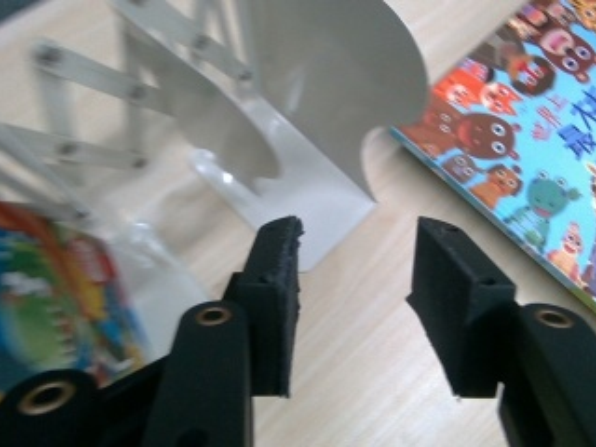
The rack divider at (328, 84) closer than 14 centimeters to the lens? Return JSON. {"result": false}
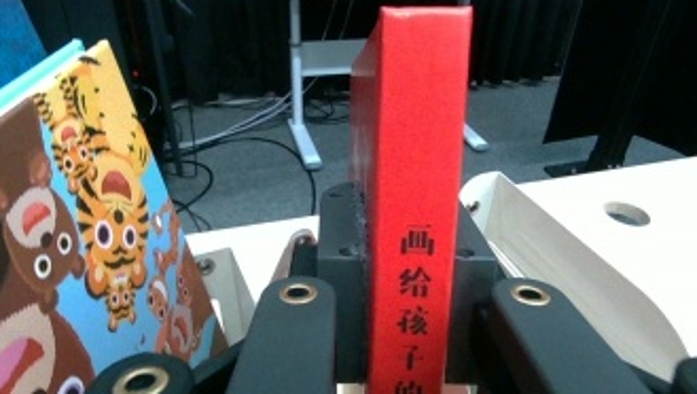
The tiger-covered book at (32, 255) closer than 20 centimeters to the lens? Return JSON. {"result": true}
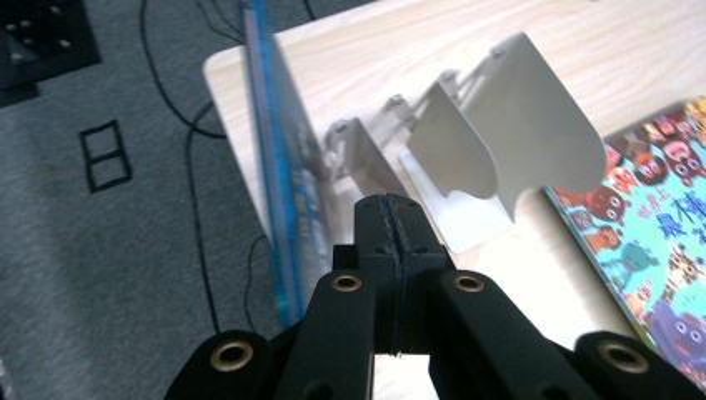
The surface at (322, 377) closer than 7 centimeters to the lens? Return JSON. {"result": true}
